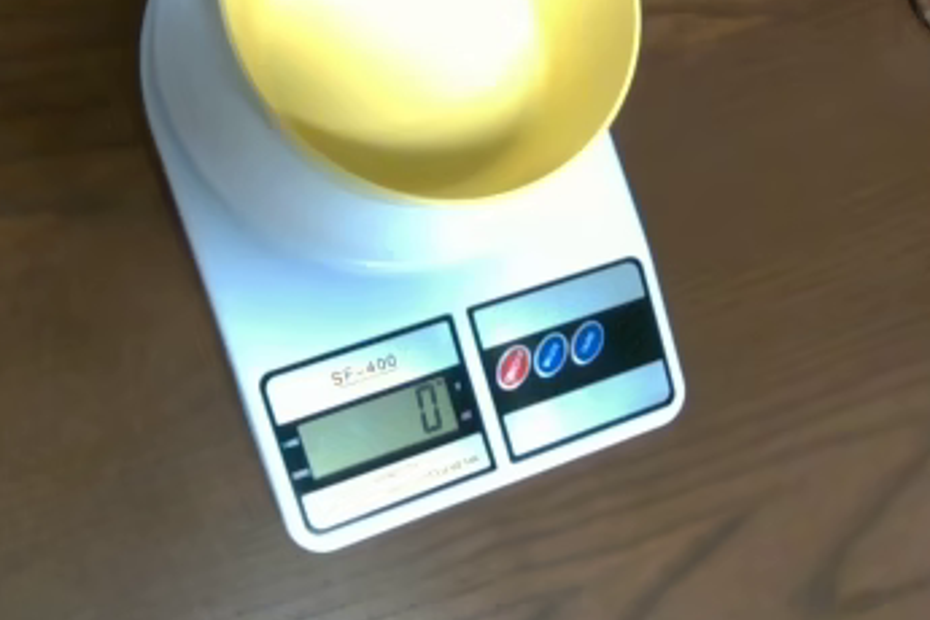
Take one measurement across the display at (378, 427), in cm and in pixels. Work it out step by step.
Physical span ≈ 5.1 cm
Edges: (307, 453), (452, 401)
Span in pixels = sqrt((452 - 307)^2 + (453 - 401)^2) = 154 px
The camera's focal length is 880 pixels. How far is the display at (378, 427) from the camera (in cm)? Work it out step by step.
Distance = focal length * physical span / span in pixels = 880 * 5.1 / 154 = 29.1 cm
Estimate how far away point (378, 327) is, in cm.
28.8
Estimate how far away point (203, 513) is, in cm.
29.3
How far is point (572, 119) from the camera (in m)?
0.261
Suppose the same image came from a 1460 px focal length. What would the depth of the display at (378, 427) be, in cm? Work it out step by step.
Distance = focal length * physical span / span in pixels = 1460 * 5.1 / 154 = 48.4 cm
